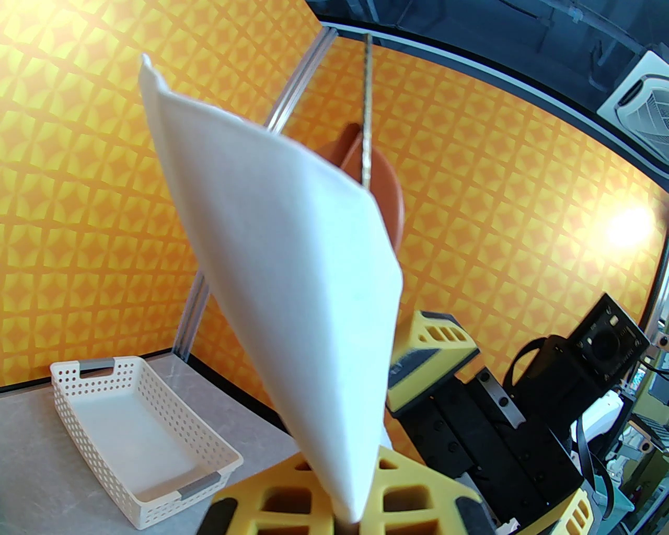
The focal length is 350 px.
1. what is distance between the spoon at (388, 193) and the spot at pixel (225, 280)
Report lengths in mm. Format: JSON
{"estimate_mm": 46}
2. Which is closer to the camera if you compare the napkin at (282, 251) and the spoon at (388, 193)? Format: JSON
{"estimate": "napkin"}
3. Can you tell me whether the spot at pixel (61, 364) or the spot at pixel (129, 195) is closer to the camera? Format: JSON
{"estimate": "spot at pixel (61, 364)"}
4. Estimate the true distance between the spot at pixel (291, 124) and the napkin at (282, 251). Report lengths in mm. Format: JSON
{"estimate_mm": 823}
5. How far away from the viewer does the spot at pixel (291, 124) sit (mm)? Format: JSON
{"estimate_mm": 778}
